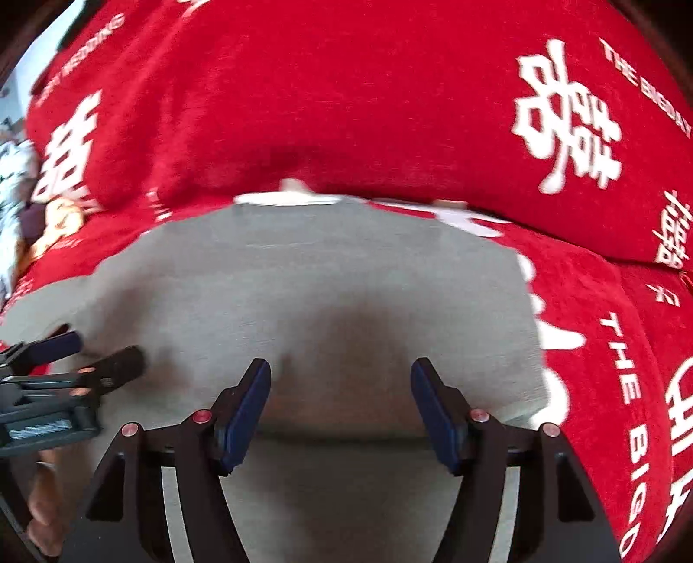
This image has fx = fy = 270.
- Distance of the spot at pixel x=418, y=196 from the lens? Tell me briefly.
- 27.3 centimeters or so.
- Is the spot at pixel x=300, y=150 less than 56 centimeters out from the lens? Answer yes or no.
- yes
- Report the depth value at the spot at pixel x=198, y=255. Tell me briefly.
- Roughly 22.8 centimeters from the viewpoint.
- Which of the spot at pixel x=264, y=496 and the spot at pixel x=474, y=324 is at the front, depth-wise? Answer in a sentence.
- The spot at pixel x=264, y=496 is in front.
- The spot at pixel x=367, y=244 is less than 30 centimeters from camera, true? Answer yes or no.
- yes
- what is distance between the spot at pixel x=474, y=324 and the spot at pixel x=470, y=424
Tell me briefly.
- About 9.3 centimeters, straight-line.
